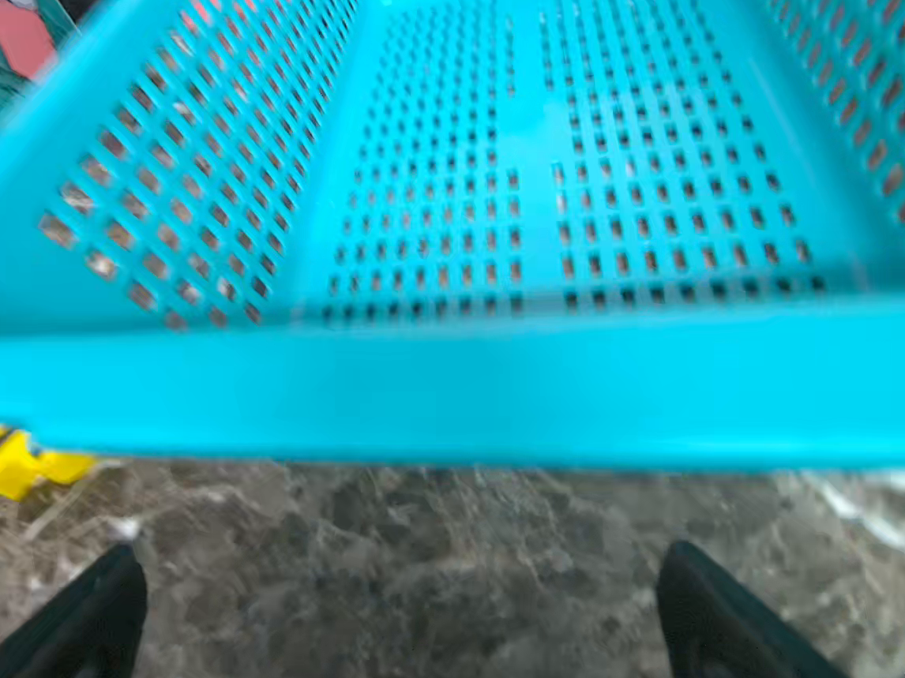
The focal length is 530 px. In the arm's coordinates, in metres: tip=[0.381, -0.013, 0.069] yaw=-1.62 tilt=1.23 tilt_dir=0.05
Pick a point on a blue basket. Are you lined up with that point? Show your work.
Blue basket: pixel (571, 137)
Going straight down, the gripper lands at: (453, 637)
Offset right in the image: about 0.064 m
Offset up in the image: about 0.165 m
Image right, in the arm's axes = (cos(yaw), sin(yaw)) = (cos(-1.62), sin(-1.62)) = (-0.049, -0.999)
Image up, in the arm's axes = (-sin(yaw), cos(yaw)) = (0.999, -0.049)
Move = offset right * image right + offset up * image up = 0.064 * (-0.049, -0.999) + 0.165 * (0.999, -0.049) = (0.162, -0.072) m
New position = tip + move = (0.381, -0.013) + (0.162, -0.072) = (0.543, -0.085) m
Distance to move = sqrt(0.162^2 + (-0.072)^2) = 0.177 m
Lined up (within 0.02 m)? 0.177 >= 0.02, so no
